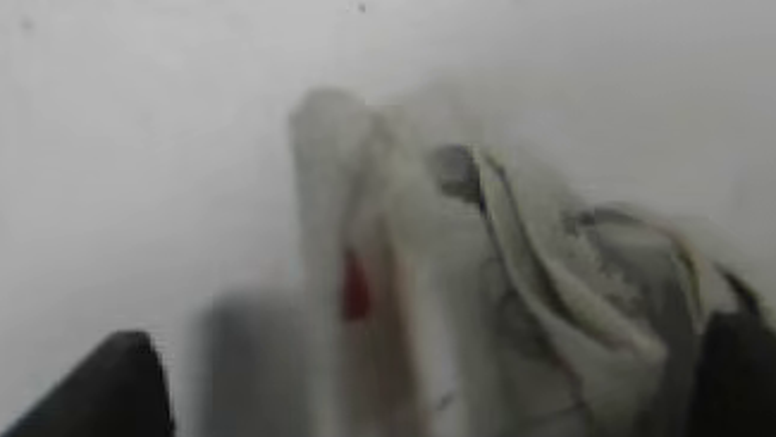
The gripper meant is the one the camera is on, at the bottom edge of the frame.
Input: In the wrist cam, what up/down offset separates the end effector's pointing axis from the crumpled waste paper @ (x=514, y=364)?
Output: Up by 0.007 m.
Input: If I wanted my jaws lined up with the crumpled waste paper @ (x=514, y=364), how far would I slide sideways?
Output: Right by 0.008 m.
